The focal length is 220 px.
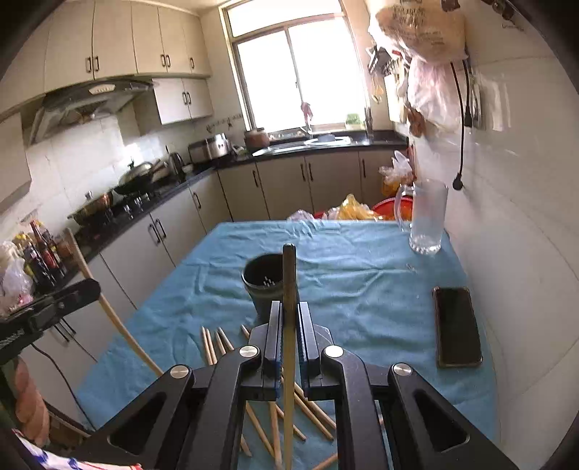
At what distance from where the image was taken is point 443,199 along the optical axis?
14.05 inches

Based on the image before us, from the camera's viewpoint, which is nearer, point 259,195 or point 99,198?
point 99,198

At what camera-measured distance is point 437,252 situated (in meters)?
0.42

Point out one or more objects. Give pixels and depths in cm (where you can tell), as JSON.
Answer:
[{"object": "glass mug", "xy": [425, 221]}, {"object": "dark round holder cup", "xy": [266, 280]}, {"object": "black phone", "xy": [457, 327], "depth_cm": 25.4}, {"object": "wrinkled blue cloth", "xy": [362, 260], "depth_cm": 45.2}]

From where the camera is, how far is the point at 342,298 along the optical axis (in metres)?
0.38

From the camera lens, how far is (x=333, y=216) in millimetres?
959

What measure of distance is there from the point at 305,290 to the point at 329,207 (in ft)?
4.12

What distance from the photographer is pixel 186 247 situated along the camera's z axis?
138.7 centimetres

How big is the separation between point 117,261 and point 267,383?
1165 mm

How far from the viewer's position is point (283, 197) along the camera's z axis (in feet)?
5.36

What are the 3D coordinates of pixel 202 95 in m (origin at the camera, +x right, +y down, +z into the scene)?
(-0.801, -1.490, 1.663)

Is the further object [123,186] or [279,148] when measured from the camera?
[279,148]

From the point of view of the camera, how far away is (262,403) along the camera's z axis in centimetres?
24.4

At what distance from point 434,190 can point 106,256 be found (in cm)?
125.5

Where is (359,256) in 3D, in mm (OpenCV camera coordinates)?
(161, 15, 466)

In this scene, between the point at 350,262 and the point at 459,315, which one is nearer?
the point at 459,315

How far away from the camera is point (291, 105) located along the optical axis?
5.762 ft

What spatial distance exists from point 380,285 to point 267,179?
4.498 feet
